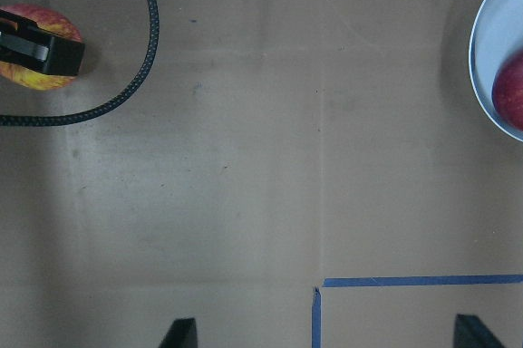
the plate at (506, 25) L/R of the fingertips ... right
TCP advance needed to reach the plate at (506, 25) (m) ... 0.244
